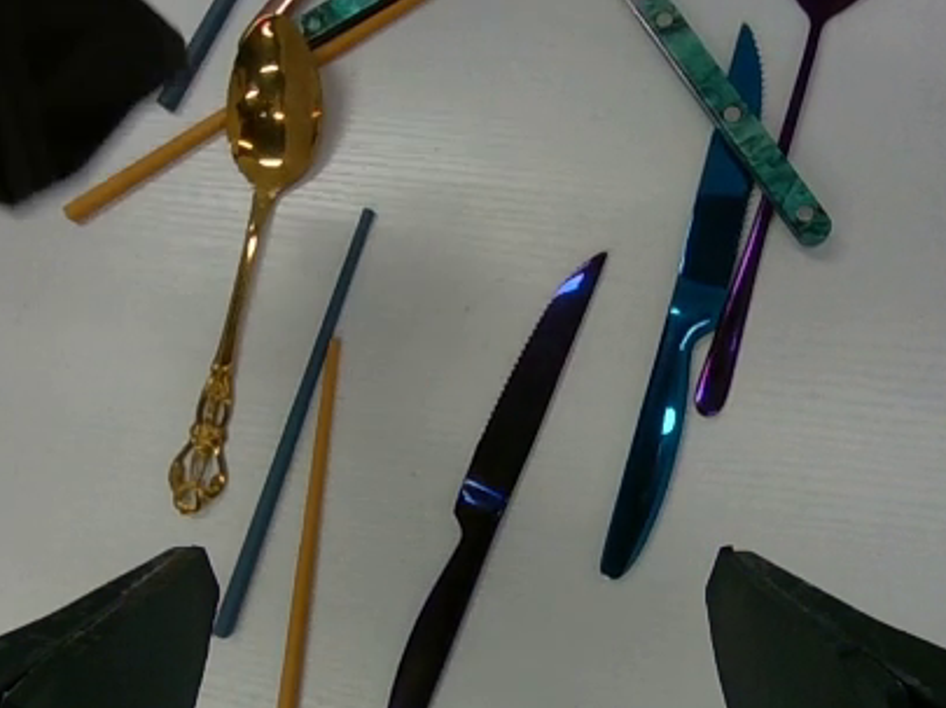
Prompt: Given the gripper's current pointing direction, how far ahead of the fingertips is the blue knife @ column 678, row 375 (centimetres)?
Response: 16.4 cm more.

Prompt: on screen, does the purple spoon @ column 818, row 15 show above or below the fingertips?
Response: In the camera image, the purple spoon @ column 818, row 15 is above the fingertips.

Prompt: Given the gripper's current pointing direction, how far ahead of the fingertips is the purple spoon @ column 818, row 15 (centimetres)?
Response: 26.0 cm more.

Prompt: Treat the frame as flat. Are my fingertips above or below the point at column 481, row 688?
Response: In the frame, the fingertips are above the point at column 481, row 688.

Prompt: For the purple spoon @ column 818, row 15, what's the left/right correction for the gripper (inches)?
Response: 5.2 in right.

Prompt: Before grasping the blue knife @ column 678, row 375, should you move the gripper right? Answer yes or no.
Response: Yes.

